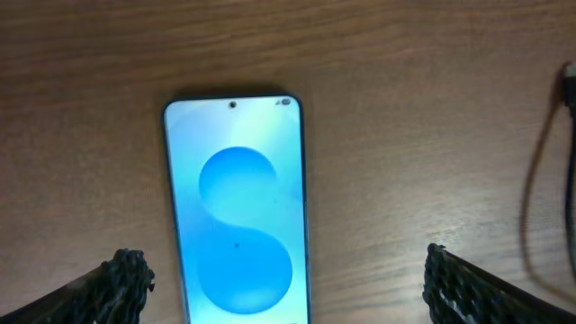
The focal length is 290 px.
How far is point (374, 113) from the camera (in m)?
0.177
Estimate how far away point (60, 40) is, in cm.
15.3
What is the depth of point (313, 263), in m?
0.188
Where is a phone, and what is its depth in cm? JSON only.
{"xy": [235, 136], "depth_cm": 16.1}
